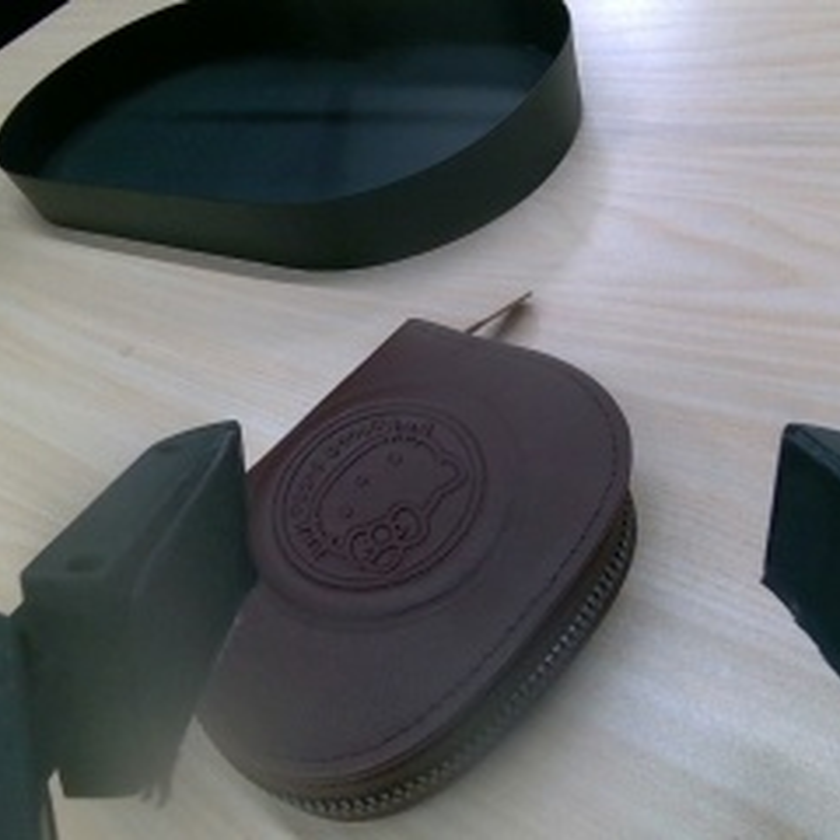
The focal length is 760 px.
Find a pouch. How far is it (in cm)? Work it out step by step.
Location: (439, 561)
Edge pixels: (225, 757), (596, 386)
Size in pixels = √((596 - 225)² + (757 - 386)²) = 525 px
True size ≈ 10.5 cm
Depth = focal length × true size / size in pixels = 760 × 10.5 / 525 = 15.2 cm
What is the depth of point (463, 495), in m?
0.160
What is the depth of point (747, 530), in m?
0.166
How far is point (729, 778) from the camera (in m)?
0.138
